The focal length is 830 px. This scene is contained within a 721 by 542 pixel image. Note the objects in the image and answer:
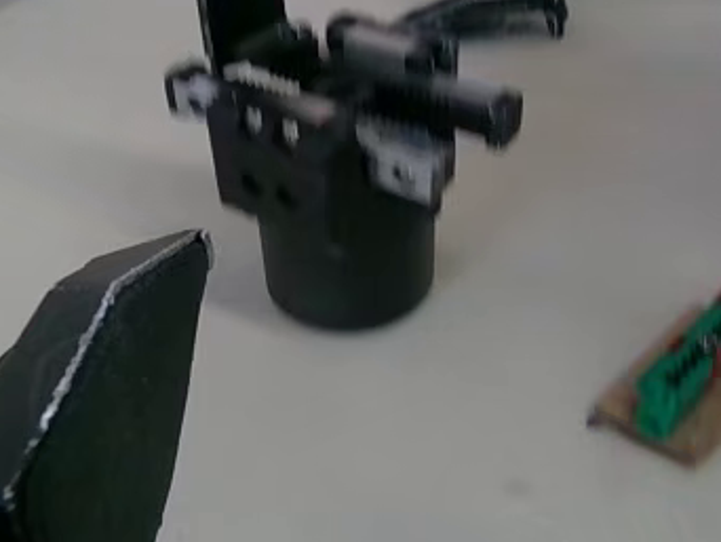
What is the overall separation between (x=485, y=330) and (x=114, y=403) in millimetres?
154

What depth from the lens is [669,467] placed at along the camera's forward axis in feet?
0.605

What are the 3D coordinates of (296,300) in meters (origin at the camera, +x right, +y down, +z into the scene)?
(-0.016, 0.007, 0.220)

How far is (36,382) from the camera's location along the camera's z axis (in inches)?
2.69

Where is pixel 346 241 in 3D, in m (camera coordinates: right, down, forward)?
(-0.003, -0.007, 0.200)

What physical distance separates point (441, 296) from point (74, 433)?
16.8cm

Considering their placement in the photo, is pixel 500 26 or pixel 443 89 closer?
pixel 443 89

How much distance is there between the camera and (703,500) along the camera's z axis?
0.177 metres

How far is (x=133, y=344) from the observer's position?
0.079m

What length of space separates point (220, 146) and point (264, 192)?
1.5 cm

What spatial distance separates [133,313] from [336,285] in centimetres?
13.3

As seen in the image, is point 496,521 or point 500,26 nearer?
point 496,521

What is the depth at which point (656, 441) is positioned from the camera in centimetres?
19.0

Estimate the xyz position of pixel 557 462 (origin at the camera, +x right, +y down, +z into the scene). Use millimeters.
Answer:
(44, 43, 187)

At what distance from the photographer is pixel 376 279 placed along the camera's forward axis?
0.212 metres

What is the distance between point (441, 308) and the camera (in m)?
0.226

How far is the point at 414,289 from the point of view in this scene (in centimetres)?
22.3

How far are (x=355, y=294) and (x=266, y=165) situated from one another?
4.3cm

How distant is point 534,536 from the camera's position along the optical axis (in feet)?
0.572
